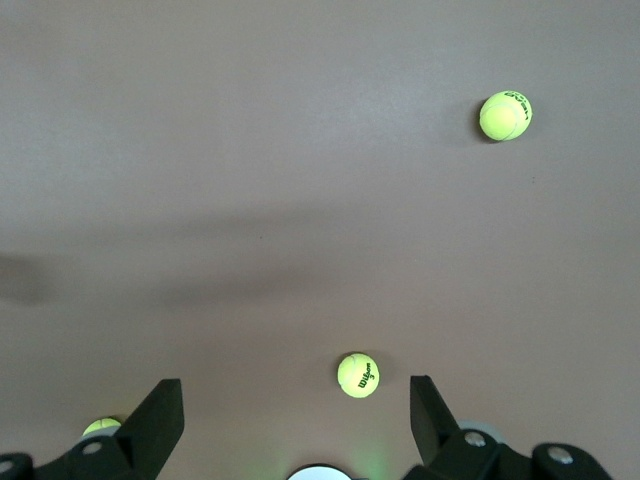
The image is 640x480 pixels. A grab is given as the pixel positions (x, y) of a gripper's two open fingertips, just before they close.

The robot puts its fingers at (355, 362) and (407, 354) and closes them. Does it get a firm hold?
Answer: No

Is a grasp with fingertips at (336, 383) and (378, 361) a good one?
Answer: Yes

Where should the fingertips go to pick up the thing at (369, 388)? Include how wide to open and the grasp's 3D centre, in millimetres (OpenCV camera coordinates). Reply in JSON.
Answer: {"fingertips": [[332, 375], [383, 369]], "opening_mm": 86, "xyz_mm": [59, 218, 642]}

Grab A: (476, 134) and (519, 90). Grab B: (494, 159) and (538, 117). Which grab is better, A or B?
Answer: A

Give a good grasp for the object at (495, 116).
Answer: [[499, 85], [504, 147]]

